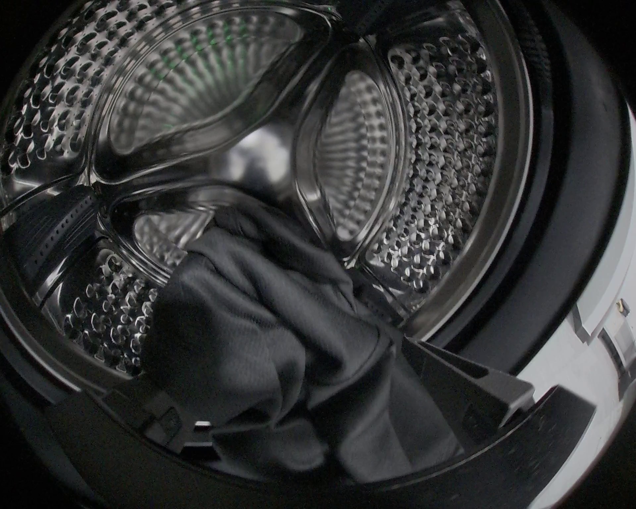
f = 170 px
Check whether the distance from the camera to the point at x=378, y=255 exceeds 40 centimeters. No
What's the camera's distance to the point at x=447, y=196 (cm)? Approx. 21.8 centimeters
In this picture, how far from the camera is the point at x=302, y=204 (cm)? Approx. 23.8 centimeters
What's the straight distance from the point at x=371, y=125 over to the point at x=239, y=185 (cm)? Approx. 23.8 centimeters
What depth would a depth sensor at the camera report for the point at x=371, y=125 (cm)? Approx. 24.5 centimeters
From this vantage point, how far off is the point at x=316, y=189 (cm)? Approx. 24.2 centimeters
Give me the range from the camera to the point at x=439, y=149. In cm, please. Approx. 20.4 centimeters
